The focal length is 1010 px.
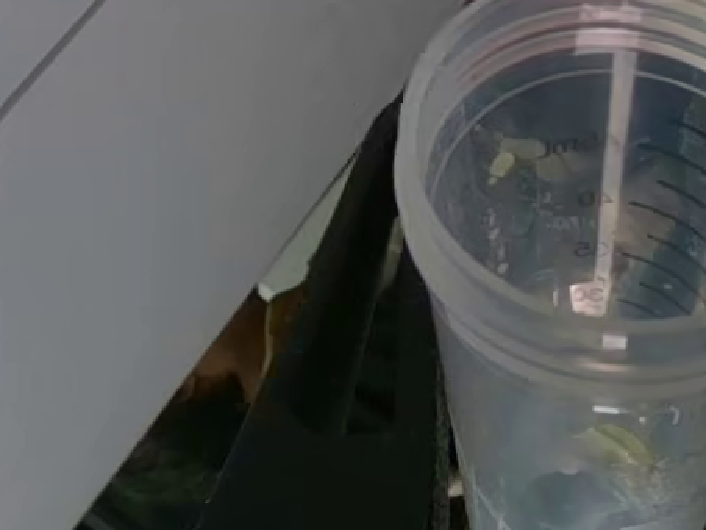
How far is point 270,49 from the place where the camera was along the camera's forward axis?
0.50 m

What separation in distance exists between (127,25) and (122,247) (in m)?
0.12

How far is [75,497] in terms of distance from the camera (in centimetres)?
58.9

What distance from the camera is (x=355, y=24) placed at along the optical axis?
22.00 inches

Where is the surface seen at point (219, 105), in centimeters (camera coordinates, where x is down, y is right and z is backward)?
(-7.8, -6.3, -49.4)

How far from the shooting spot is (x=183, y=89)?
1.520 ft

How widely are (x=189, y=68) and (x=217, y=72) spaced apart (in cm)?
2.2

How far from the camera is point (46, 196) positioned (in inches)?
16.82

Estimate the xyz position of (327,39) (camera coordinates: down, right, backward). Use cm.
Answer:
(-12.2, -1.3, -54.2)

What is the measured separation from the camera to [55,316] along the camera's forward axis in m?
0.48

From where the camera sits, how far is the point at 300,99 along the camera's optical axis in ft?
1.83

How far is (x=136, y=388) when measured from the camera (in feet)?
1.90

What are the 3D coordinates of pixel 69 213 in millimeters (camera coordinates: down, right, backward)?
(-23, -118, -448)

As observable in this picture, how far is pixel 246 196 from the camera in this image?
567 mm
